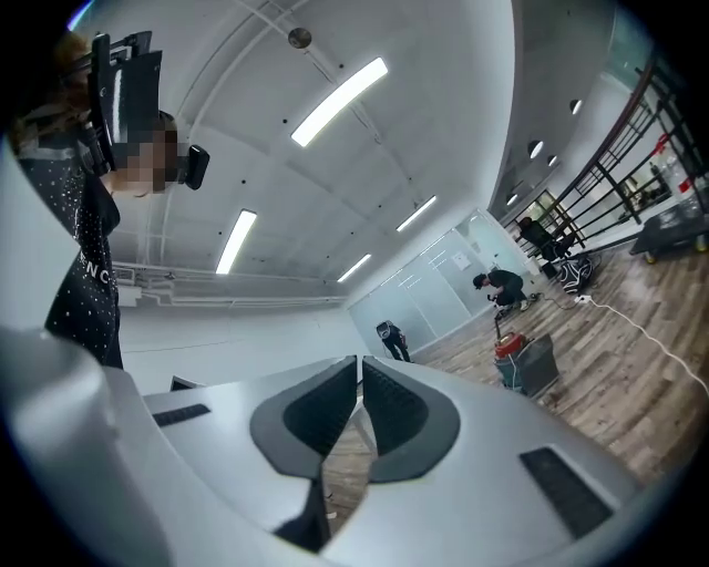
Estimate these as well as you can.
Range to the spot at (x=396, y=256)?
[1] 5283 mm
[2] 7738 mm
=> 1
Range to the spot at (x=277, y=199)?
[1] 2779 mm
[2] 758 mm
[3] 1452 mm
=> 1
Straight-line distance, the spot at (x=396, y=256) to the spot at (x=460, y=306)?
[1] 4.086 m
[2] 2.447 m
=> 2
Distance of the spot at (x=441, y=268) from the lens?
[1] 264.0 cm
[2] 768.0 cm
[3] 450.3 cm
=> 3
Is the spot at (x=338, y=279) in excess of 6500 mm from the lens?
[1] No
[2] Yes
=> 1
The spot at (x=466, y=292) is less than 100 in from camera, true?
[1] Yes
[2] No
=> 2
